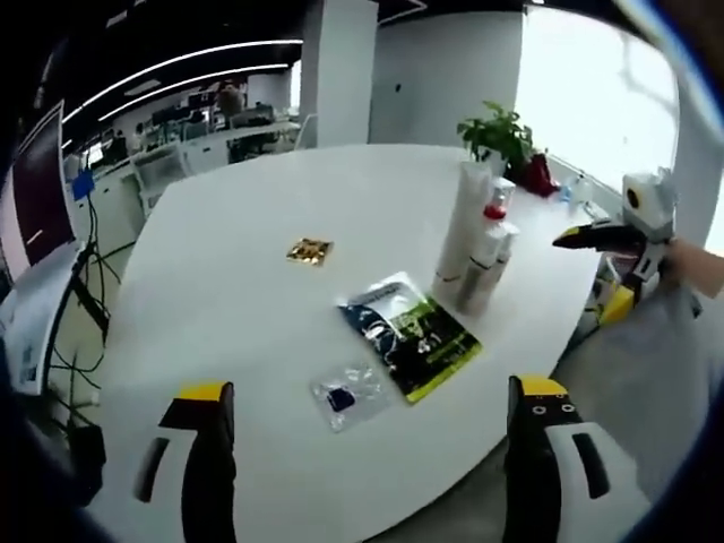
Taking depth into account, the potted plant @ (498, 134) and the gold wrapper @ (308, 250) are 0.92 meters apart.
Seen from the camera, of the potted plant @ (498, 134) and the green-and-black sachet @ (411, 334) the further one is the potted plant.
Of the pair the white table @ (226, 294) and the gold wrapper @ (308, 250), the one farther out is the gold wrapper.
